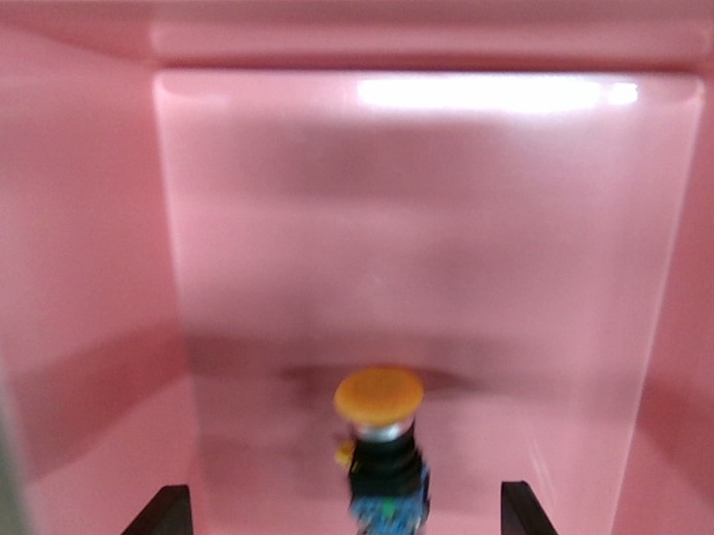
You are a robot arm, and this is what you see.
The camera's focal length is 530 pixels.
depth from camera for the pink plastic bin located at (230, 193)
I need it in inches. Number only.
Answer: 9.0
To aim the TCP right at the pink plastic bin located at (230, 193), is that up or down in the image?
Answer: up
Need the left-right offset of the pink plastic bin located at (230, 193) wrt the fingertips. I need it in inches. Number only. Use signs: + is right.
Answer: -2.1
